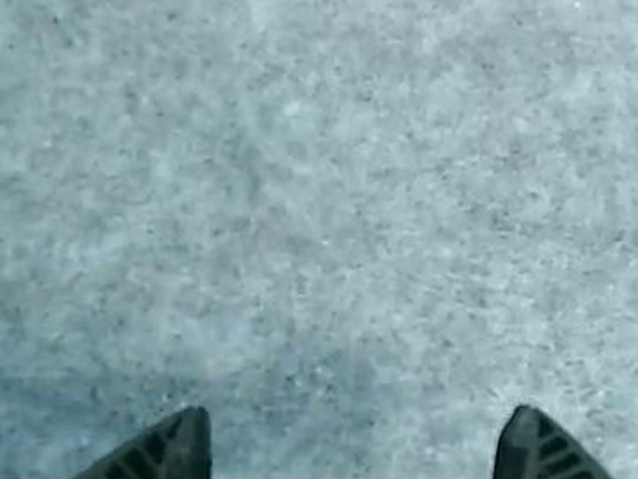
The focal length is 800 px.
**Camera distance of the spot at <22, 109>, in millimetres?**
153 mm

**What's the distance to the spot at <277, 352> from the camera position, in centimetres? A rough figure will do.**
15 cm

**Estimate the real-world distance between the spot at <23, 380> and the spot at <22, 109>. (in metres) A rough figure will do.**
0.05 m

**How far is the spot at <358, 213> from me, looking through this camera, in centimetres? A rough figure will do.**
16 cm

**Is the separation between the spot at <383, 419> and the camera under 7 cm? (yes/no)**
no

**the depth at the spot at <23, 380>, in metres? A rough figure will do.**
0.14 m

